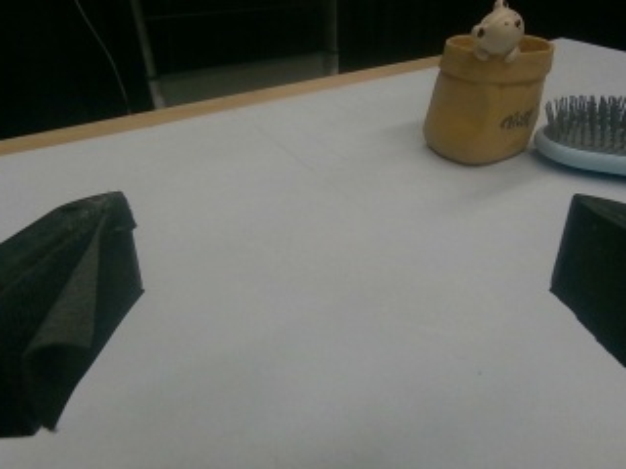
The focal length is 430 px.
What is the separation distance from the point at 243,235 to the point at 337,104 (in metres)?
0.234

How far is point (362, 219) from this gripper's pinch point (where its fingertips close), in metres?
0.152

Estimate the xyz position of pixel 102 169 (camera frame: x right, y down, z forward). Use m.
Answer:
(-0.157, -0.049, 0.322)

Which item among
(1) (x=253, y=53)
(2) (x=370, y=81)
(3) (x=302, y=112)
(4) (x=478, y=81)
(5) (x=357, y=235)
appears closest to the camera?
(5) (x=357, y=235)

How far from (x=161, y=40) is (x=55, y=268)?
1721mm

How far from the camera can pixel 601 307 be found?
7.8 cm

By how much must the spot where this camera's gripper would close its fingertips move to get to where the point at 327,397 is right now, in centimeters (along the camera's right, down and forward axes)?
(-0.2, 6.7, 5.4)

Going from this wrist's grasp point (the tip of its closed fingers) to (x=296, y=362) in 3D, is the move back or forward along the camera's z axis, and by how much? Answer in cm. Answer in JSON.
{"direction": "forward", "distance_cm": 6.8}

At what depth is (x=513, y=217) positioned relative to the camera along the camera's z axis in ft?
0.835

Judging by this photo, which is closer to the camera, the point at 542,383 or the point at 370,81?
the point at 542,383

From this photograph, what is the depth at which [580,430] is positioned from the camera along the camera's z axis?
5.79 inches

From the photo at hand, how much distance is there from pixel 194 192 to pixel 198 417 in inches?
6.61

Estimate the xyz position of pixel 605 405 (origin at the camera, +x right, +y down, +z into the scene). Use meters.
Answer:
(0.110, 0.064, 0.154)

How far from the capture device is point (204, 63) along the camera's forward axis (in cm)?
165.5

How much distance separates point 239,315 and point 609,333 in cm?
15.2

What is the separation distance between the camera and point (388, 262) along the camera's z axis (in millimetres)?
224

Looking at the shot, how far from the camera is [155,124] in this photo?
15.76 inches

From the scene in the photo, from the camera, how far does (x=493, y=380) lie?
6.50 inches

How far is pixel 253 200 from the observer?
0.280m

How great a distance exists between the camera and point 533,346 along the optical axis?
0.177 meters

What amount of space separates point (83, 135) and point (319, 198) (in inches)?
9.42

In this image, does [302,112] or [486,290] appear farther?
[302,112]

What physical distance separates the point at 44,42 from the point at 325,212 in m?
1.423

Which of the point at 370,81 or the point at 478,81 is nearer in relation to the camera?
the point at 478,81

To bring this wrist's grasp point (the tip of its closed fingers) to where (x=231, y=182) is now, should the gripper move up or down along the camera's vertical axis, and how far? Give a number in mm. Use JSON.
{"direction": "up", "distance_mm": 32}

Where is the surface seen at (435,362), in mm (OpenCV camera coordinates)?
(50, 53, 173)

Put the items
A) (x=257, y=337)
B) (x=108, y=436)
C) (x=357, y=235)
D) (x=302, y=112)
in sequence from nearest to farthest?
1. (x=108, y=436)
2. (x=257, y=337)
3. (x=357, y=235)
4. (x=302, y=112)
